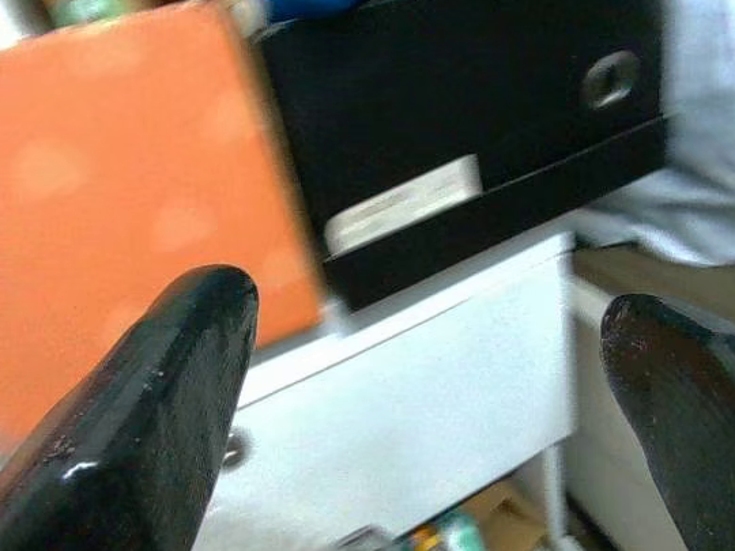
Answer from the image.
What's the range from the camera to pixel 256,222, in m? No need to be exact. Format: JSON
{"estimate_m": 0.24}
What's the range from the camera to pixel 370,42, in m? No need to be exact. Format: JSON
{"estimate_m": 0.22}
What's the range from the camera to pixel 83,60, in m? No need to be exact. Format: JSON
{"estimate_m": 0.20}
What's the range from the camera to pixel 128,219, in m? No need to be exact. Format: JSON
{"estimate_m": 0.22}
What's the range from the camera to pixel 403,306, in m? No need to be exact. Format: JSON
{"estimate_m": 0.30}
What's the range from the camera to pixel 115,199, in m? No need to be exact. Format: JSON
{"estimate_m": 0.22}
